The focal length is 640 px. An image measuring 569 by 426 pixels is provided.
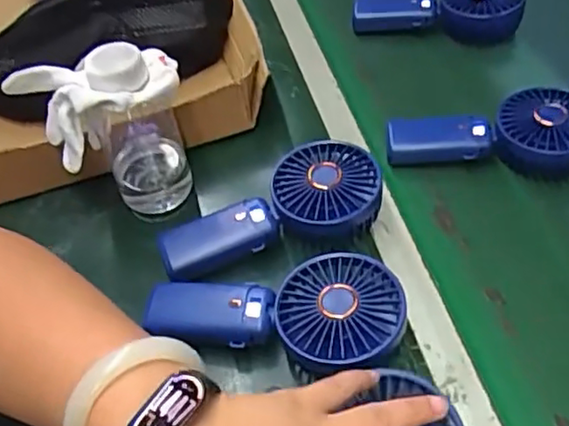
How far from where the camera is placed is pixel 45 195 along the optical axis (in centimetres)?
56.7

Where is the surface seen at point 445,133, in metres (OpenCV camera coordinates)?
(0.144, -0.071, 0.576)

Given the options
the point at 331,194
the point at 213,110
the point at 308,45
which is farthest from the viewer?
the point at 308,45

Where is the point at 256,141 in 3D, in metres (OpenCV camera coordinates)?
(-0.027, -0.068, 0.607)

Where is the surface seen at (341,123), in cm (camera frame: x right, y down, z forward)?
(5.8, -9.2, 65.9)

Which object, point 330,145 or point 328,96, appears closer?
point 330,145

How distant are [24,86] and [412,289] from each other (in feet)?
1.09

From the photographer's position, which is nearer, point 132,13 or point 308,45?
point 132,13

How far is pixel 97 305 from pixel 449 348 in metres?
0.25

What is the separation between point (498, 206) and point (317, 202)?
167mm

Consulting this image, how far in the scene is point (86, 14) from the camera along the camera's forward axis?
628mm

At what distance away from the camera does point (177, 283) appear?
0.47m

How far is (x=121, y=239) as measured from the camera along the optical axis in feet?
1.84

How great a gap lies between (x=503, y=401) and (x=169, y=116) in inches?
13.38

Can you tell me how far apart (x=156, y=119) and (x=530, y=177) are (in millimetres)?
330

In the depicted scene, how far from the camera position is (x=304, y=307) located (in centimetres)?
43.4

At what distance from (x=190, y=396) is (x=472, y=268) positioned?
314 mm

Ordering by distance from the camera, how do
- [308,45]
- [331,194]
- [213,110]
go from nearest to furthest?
[331,194], [213,110], [308,45]

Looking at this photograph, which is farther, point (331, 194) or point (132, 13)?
point (132, 13)

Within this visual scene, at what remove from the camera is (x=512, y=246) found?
1.765 ft

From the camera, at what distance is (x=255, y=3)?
2.459 feet

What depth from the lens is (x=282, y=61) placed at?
66.8 cm

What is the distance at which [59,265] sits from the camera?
1.239ft
